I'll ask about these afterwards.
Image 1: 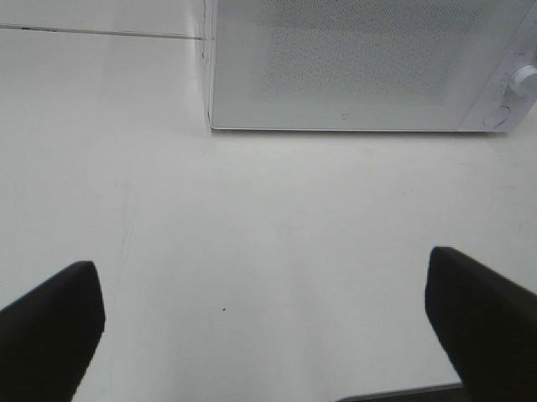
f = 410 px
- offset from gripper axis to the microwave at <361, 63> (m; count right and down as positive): (0.111, -0.032)
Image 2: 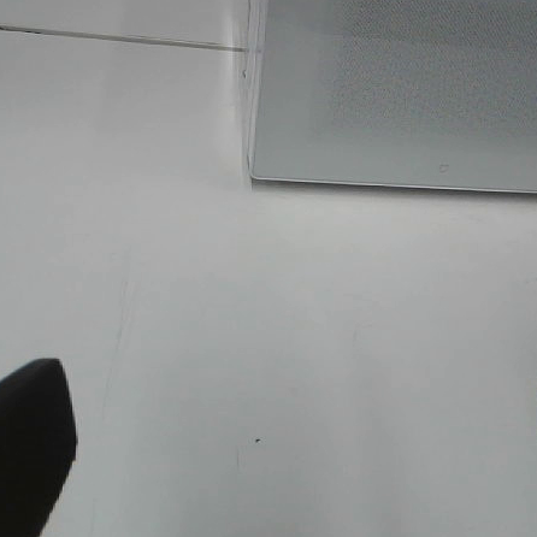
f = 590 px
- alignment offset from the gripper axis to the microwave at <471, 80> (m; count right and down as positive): (0.111, -0.034)
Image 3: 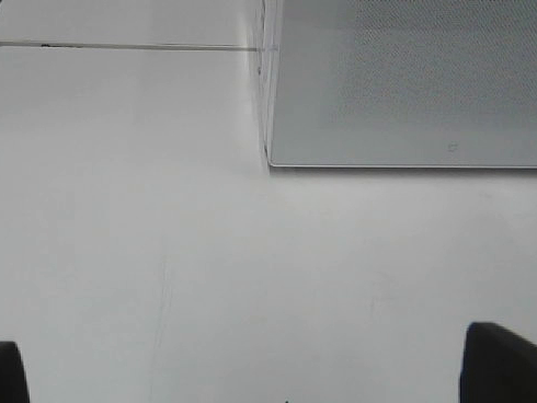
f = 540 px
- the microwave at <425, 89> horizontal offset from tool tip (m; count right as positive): 0.134
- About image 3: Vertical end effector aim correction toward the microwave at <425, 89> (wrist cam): up
